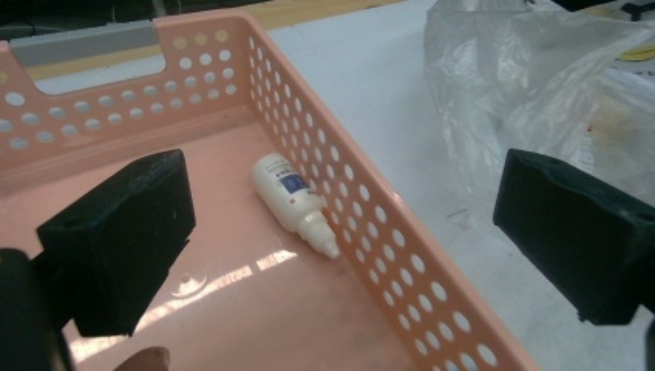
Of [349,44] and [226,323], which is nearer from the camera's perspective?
[226,323]

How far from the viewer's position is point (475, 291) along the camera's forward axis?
13.6 centimetres

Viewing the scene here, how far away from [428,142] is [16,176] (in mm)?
317

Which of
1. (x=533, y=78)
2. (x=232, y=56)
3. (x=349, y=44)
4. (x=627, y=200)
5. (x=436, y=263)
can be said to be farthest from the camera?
(x=349, y=44)

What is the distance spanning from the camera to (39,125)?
0.745ft

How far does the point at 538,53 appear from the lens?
8.64 inches

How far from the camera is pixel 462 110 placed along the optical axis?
0.23 m

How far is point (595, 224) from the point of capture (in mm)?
64

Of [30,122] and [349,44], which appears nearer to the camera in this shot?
[30,122]

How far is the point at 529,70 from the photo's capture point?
221mm

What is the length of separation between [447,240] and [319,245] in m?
0.10

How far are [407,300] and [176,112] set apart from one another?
222 mm

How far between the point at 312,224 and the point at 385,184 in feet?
0.22

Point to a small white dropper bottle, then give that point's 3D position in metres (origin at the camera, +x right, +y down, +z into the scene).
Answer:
[291,198], at (-0.023, 0.008, 0.214)

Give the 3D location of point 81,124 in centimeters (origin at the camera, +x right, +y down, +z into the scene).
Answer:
(-17.7, -4.4, 23.9)

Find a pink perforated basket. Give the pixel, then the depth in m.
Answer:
[363,232], 0.190 m

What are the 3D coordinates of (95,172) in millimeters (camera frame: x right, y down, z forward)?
(-170, -10, 243)

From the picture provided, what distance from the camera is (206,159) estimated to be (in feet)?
0.86

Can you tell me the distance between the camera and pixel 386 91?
1.106ft
